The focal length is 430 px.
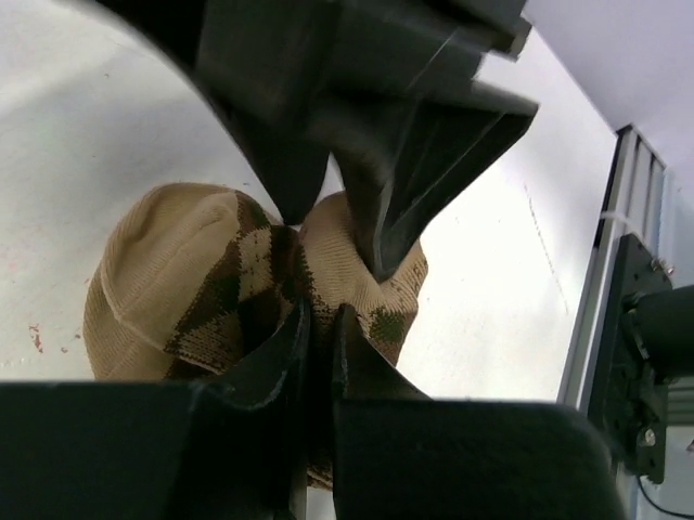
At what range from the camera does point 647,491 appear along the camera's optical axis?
27.1 centimetres

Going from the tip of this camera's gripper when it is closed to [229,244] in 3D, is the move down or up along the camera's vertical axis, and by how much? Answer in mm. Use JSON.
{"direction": "up", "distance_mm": 24}

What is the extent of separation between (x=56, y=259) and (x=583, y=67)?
53.4 cm

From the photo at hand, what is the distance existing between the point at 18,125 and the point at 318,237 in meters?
0.113

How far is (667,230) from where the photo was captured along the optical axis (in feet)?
1.449

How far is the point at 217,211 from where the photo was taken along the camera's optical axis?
152 millimetres

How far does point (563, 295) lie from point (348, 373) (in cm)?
26.6

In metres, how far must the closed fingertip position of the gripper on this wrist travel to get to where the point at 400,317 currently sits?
0.027

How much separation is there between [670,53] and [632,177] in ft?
0.413

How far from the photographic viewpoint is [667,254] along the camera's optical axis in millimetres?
420

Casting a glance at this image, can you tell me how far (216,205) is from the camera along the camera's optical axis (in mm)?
154

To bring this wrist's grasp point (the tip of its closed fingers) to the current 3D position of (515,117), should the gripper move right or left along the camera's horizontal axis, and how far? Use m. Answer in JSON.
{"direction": "right", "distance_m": 0.055}

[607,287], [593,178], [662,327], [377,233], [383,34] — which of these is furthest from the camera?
[593,178]

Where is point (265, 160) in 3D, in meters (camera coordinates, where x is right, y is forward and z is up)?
(-0.028, 0.150, 0.036)

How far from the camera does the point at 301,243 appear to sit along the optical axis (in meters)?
0.145

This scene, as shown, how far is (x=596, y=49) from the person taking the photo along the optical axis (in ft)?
1.479

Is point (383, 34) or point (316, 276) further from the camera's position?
point (316, 276)

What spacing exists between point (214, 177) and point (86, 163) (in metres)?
0.048

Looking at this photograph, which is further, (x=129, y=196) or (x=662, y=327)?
(x=662, y=327)

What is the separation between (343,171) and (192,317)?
6.9cm

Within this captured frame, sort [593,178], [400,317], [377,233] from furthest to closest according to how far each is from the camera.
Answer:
1. [593,178]
2. [400,317]
3. [377,233]

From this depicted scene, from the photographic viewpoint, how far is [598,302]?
320 millimetres

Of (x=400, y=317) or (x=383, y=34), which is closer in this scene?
(x=383, y=34)

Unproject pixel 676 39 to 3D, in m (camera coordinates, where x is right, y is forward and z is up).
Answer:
(0.328, 0.417, 0.221)

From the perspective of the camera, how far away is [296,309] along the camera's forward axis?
0.132 m

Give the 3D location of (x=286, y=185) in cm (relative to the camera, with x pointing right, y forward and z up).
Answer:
(-2.3, 16.5, 3.0)

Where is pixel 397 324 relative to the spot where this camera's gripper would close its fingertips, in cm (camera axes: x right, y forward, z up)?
(2.5, 0.4, -0.5)
